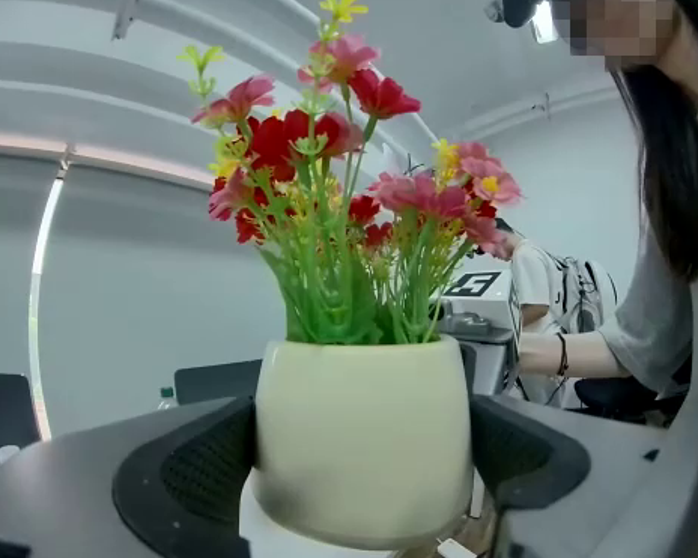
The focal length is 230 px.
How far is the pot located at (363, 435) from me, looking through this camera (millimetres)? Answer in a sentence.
The camera sees the pot located at (363, 435) at a depth of 56 millimetres.
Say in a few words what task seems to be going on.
Gripping a potted flower arrangement
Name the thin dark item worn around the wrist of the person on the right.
It is a bracelet or wristband.
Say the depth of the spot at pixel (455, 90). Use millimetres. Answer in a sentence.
The z-distance from the camera to the spot at pixel (455, 90) is 1423 millimetres.
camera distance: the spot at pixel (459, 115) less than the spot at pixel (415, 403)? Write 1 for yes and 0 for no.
0
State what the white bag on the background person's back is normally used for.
It is used for carrying belongings on one's back.
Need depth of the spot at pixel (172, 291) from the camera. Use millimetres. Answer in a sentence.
The spot at pixel (172, 291) lies at roughly 753 millimetres from the camera.
